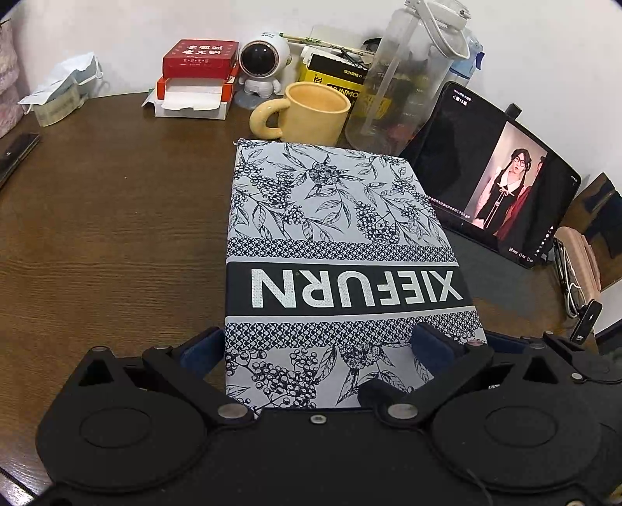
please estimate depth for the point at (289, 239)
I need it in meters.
approx. 0.152 meters
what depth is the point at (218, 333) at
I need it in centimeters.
approx. 12.8 centimeters
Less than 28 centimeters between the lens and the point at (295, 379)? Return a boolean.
true
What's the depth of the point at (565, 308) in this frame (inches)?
approx. 14.5 inches
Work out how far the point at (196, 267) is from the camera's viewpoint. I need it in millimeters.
approx. 237 millimeters
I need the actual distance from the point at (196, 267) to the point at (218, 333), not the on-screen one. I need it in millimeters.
approx. 126 millimeters
